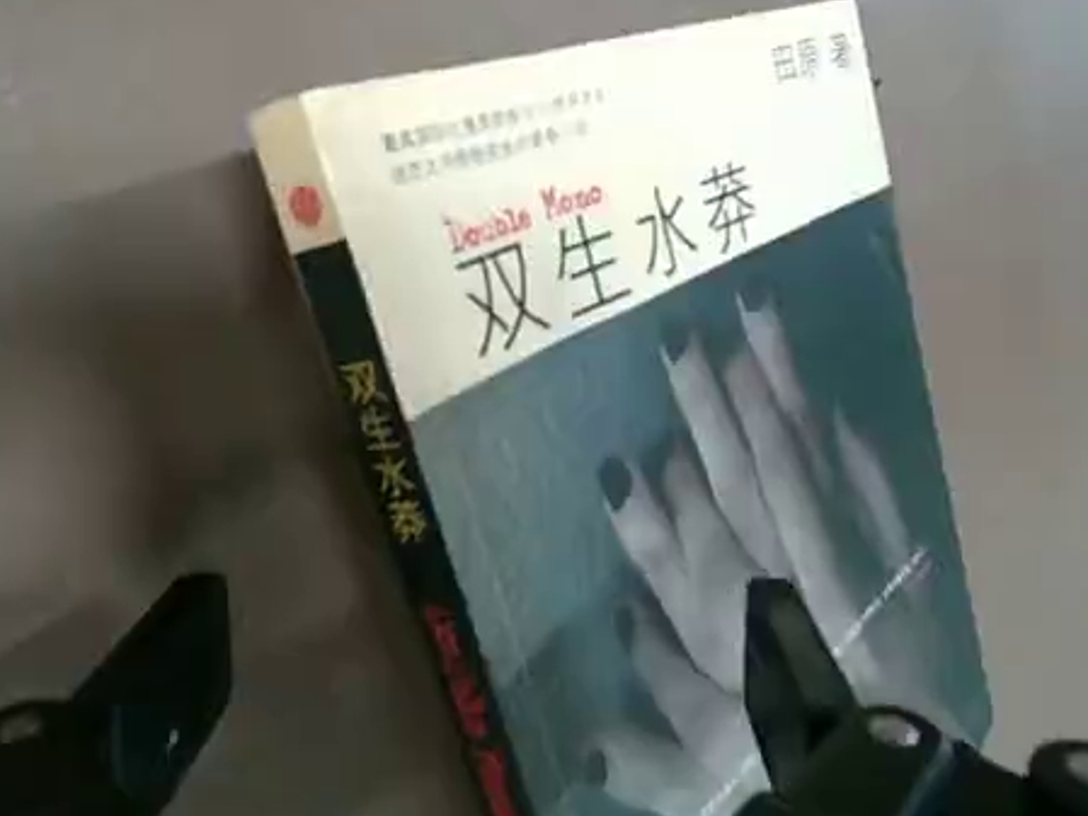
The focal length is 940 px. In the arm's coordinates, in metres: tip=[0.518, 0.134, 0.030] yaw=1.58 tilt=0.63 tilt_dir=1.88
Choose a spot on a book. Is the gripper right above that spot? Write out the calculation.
Book: pixel (660, 400)
Going straight down, the gripper lands at: (492, 596)
Error right in the image ≈ 0.038 m
Error up in the image ≈ 0.031 m
Image right, in the arm's axes = (cos(yaw), sin(yaw)) = (cos(1.58), sin(1.58)) = (-0.009, 1.000)
Image up, in the arm's axes = (-sin(yaw), cos(yaw)) = (-1.000, -0.009)
Move = error right × image right + error up × image up = 0.038 × (-0.009, 1.000) + 0.031 × (-1.000, -0.009) = (-0.031, 0.038) m
New position = tip + move = (0.518, 0.134) + (-0.031, 0.038) = (0.487, 0.172) m
Length of the move = √((-0.031)² + 0.038²) = 0.049 m
Lined up (within 0.02 m)? 0.049 ≥ 0.02, so no
